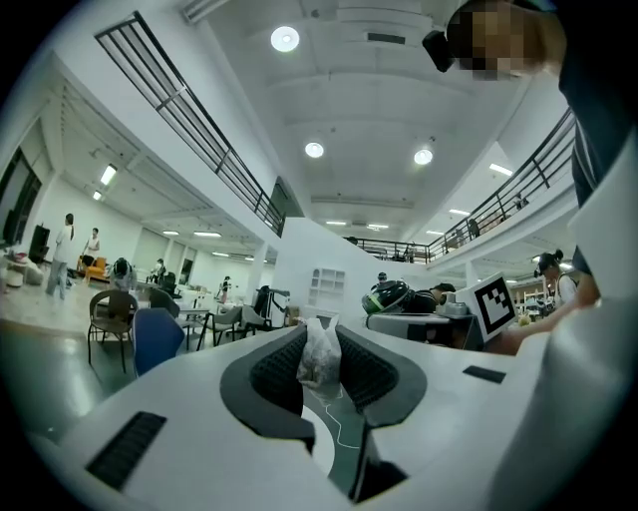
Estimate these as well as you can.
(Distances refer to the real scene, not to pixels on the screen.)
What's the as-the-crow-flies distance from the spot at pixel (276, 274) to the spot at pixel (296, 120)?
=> 5.70 m
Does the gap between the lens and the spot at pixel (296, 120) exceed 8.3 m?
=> Nope
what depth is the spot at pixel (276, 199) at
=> 7.79 m
